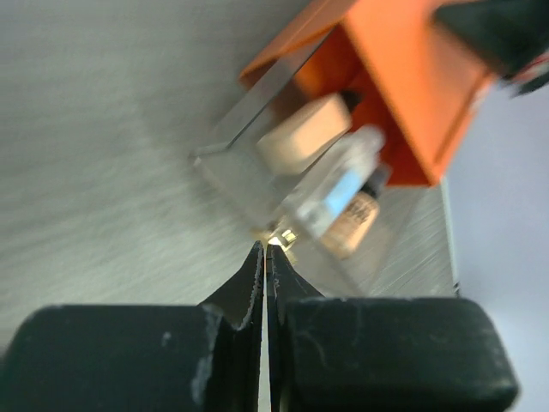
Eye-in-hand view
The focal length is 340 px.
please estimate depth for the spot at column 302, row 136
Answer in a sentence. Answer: Relative to the camera, the spot at column 302, row 136 sits at a depth of 25.3 cm.
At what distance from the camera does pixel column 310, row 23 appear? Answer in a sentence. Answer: Along the camera's viewing axis, pixel column 310, row 23 is 27.5 cm out.
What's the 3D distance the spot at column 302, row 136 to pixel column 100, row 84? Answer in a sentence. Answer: The distance separating the spot at column 302, row 136 and pixel column 100, row 84 is roughly 16.7 cm.
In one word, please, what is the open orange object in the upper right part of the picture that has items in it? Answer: Box
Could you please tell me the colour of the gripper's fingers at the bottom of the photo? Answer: The gripper's fingers are black.
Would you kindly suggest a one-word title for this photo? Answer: Storage
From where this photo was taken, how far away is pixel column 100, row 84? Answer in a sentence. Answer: The estimated depth of pixel column 100, row 84 from the camera is 26.7 cm.
